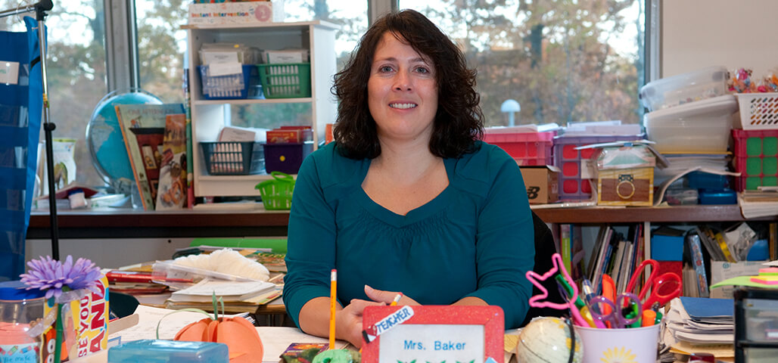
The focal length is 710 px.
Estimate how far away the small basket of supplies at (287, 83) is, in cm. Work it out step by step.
Edges: (260, 81), (311, 80)
True size ≈ 21.6 cm
Size in the image = √((311 − 260)² + (81 − 80)²) = 51 px
Distance = focal length × true size / size in the image = 710 × 21.6 / 51 = 300.7 cm
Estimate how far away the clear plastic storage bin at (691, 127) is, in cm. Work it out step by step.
Edges: (644, 127), (738, 108)
True size ≈ 37.1 cm
Size in the image = √((738 − 644)² + (127 − 108)²) = 96 px
Distance = focal length × true size / size in the image = 710 × 37.1 / 96 = 274.4 cm
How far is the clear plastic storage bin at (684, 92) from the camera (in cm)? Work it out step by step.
Edges: (639, 98), (728, 77)
True size ≈ 36.0 cm
Size in the image = √((728 − 639)² + (98 − 77)²) = 91 px
Distance = focal length × true size / size in the image = 710 × 36.0 / 91 = 280.9 cm
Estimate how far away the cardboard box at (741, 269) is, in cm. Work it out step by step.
Edges: (710, 267), (766, 267)
True size ≈ 20.6 cm
Size in the image = 766 − 710 = 56 px
Distance = focal length × true size / size in the image = 710 × 20.6 / 56 = 261.2 cm
